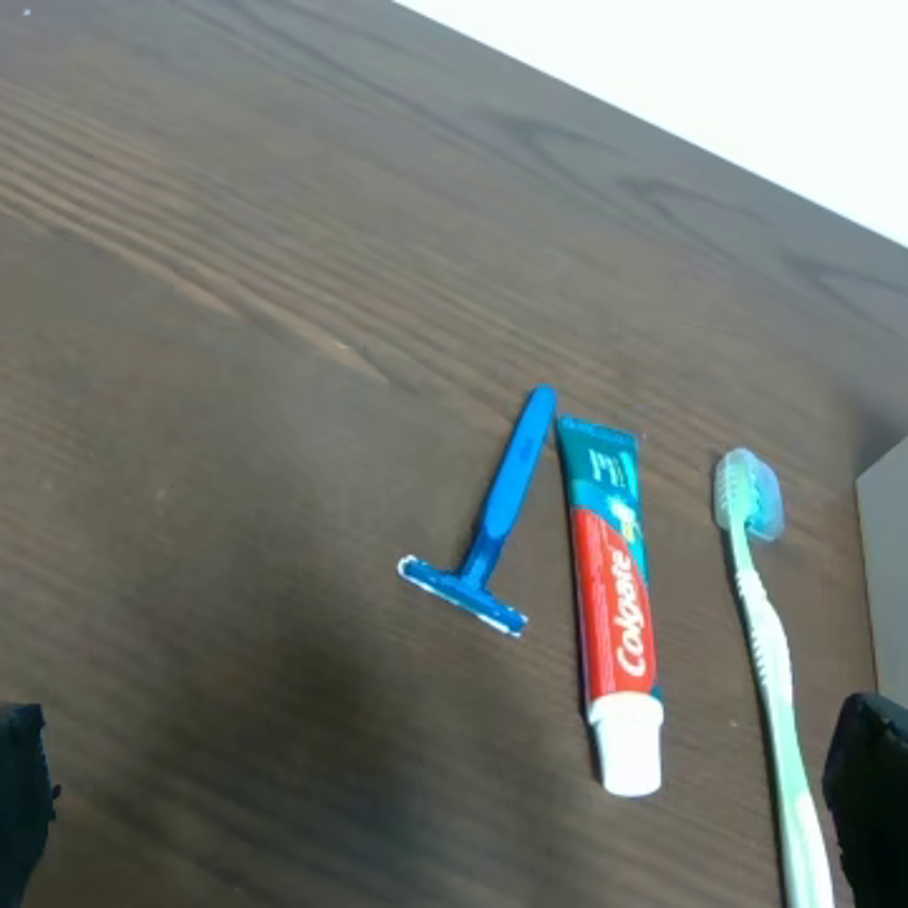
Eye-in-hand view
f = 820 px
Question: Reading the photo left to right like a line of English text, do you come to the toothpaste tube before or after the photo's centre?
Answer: after

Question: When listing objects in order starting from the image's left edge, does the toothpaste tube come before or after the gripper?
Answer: after

